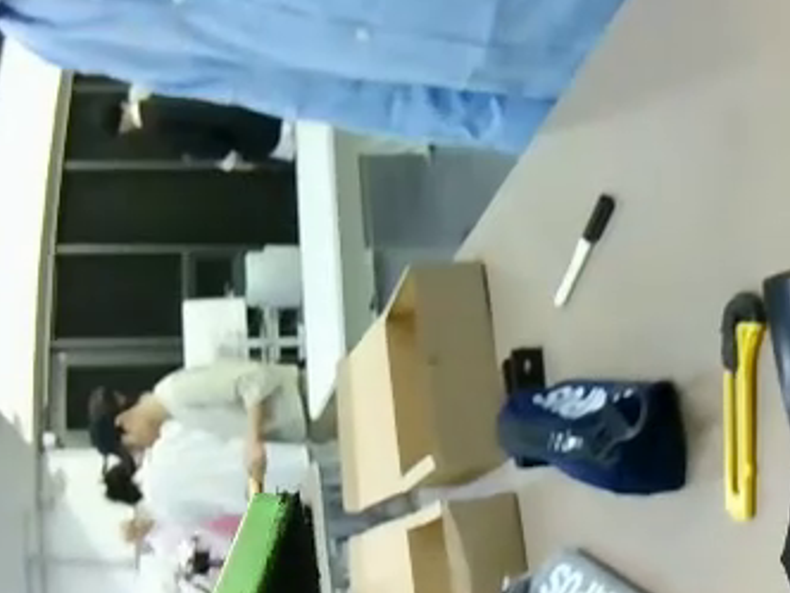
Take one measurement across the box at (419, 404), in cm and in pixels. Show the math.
Real size ≈ 24.4 cm
Endpoints: (409, 270), (426, 484)
Apparent size = √((426 - 409)² + (484 - 270)²) = 215 px
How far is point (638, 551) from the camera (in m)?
0.672
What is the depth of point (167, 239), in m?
5.827
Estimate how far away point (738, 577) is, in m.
0.541
